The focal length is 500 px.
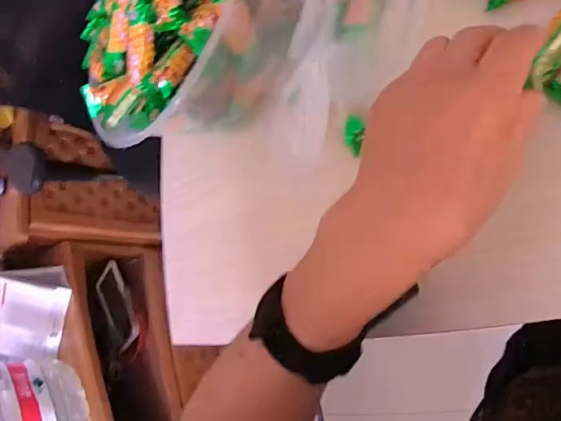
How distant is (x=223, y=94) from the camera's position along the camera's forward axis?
408 millimetres

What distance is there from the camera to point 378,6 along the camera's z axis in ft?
1.136

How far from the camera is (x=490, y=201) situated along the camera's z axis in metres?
0.209

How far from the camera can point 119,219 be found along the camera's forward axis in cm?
120.8

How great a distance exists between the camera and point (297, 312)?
245 mm

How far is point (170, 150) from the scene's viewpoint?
0.530 metres

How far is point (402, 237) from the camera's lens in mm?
220

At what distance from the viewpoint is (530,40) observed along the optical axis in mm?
214
